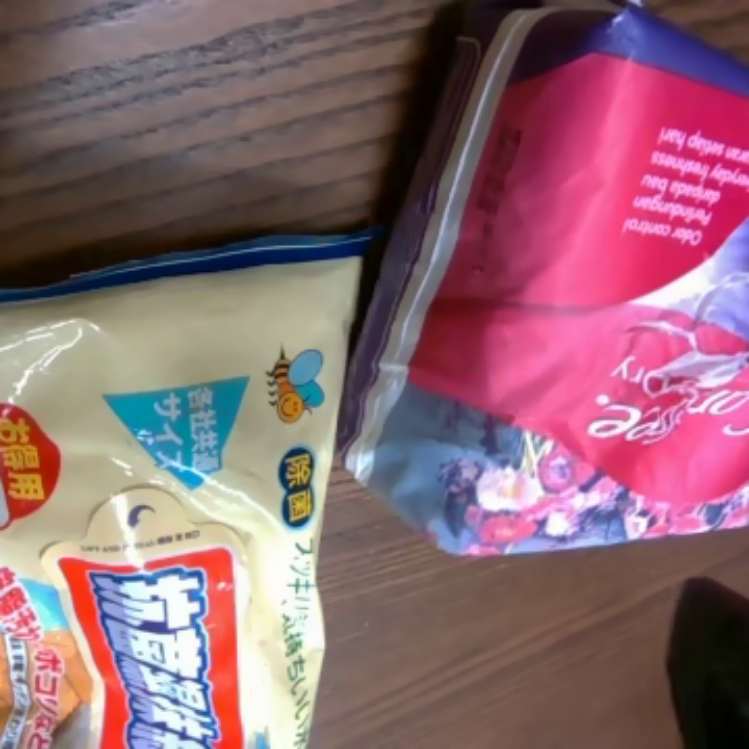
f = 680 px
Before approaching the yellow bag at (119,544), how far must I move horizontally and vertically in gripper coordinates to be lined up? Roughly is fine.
0.04 meters left; 0.03 meters down.
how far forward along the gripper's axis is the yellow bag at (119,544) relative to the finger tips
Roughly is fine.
Approximately 0.05 meters.
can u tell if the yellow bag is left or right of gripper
left
